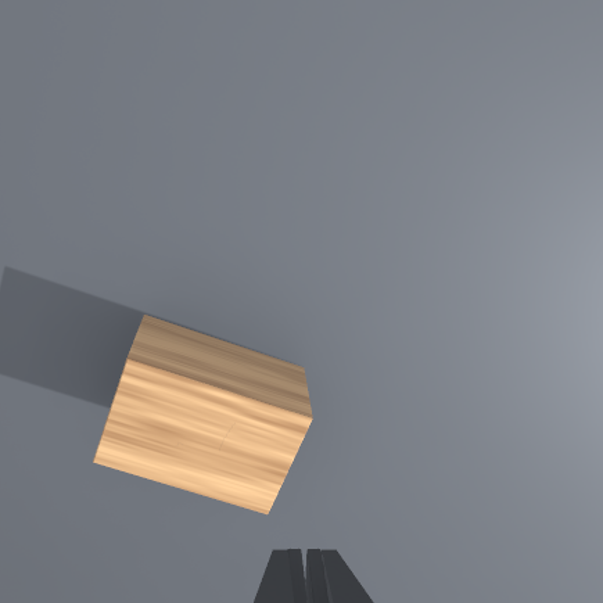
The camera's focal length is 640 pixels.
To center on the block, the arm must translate left.
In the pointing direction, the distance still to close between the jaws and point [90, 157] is 12 centimeters.
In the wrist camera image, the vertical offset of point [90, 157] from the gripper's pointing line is 5 centimeters up.
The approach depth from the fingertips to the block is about 9 centimeters.
